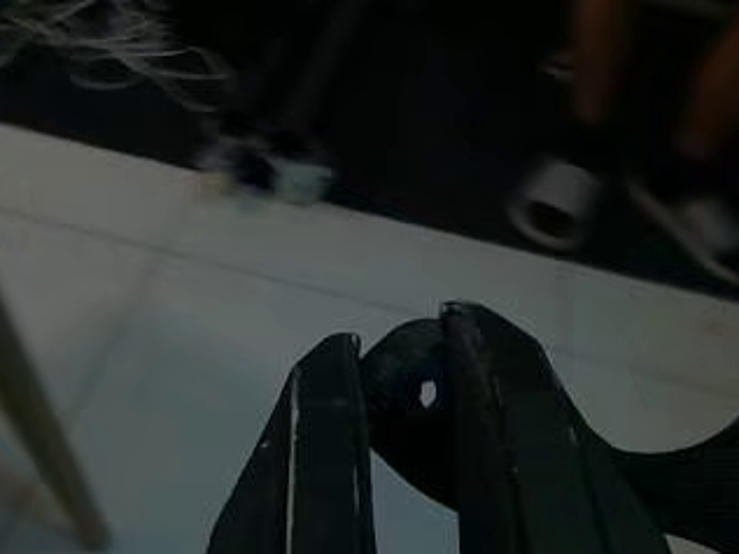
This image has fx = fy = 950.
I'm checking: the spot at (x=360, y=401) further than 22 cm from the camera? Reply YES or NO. NO
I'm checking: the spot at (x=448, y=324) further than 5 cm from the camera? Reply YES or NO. YES
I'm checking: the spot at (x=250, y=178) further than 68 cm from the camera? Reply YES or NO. YES
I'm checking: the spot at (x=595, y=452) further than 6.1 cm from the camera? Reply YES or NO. YES
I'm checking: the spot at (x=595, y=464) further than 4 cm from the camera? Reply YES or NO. YES
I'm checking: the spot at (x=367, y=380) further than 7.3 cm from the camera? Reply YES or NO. YES
